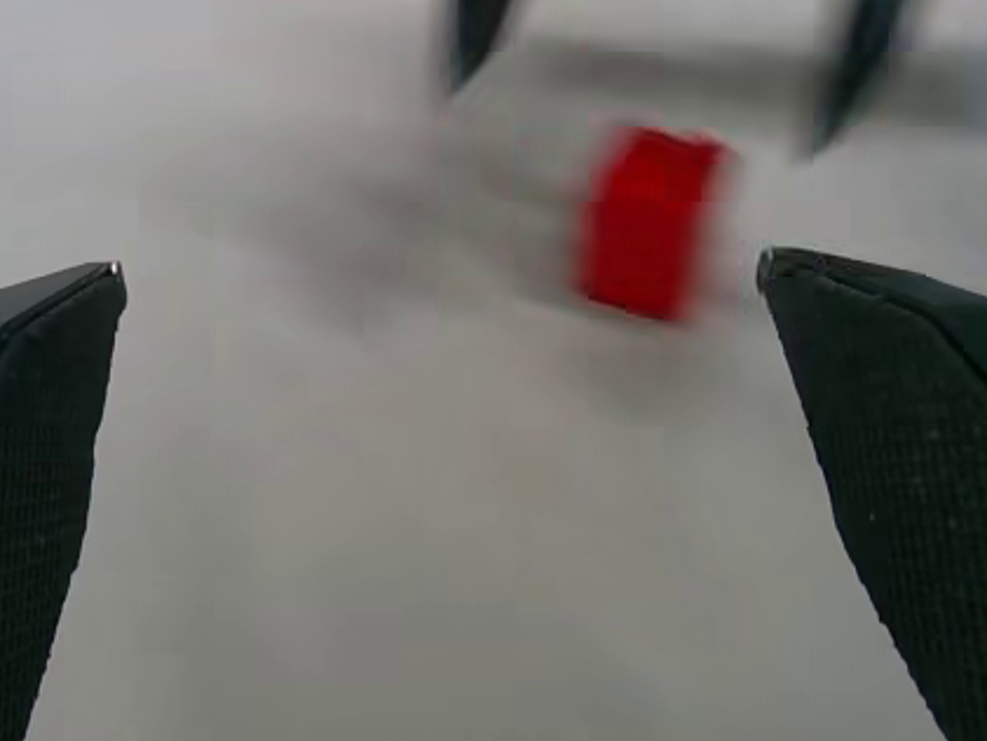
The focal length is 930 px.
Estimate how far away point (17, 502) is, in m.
0.07
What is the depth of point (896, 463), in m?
0.08
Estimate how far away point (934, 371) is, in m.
0.07
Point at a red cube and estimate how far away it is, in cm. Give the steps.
Location: (652, 186)
Edges: (626, 310), (664, 133)
Span in the image = √((664 - 626)² + (310 - 133)²) = 181 px
Real span ≈ 4.5 cm
Depth = focal length × real span / span in the image = 930 × 4.5 / 181 = 23.1 cm
